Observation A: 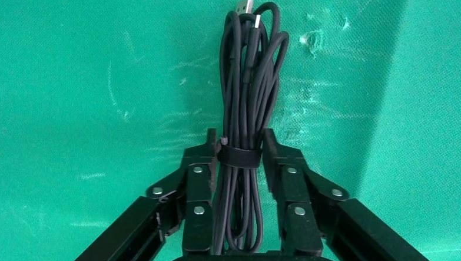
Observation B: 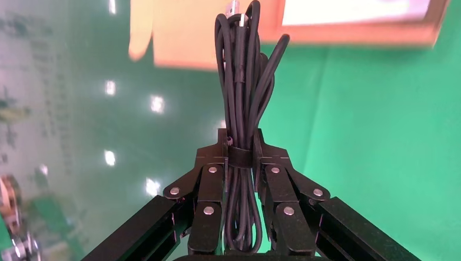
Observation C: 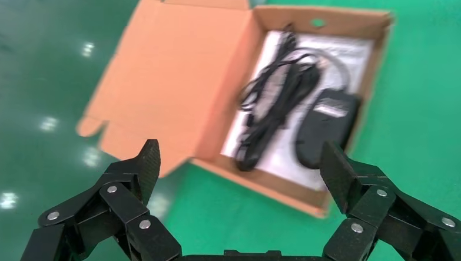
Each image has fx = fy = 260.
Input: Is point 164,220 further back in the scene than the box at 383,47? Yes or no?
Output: yes
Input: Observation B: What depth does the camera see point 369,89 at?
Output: 27.2 cm
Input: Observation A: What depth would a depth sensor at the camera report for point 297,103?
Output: 17.1 cm
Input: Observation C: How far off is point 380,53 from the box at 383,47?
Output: 0.7 cm
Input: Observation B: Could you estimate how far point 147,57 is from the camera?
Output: 48.3 cm
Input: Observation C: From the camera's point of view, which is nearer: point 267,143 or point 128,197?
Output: point 128,197
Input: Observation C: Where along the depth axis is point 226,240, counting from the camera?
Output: 33.8 cm
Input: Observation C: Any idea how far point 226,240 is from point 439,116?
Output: 28.8 cm
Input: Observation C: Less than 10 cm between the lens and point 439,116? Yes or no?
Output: no
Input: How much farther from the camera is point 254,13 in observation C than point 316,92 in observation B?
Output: 6.5 cm
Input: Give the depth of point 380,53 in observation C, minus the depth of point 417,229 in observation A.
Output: 12.1 cm
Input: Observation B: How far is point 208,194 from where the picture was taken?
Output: 10.3 cm
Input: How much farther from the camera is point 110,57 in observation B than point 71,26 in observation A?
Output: 39.7 cm
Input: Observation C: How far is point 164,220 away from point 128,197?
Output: 31.2 cm
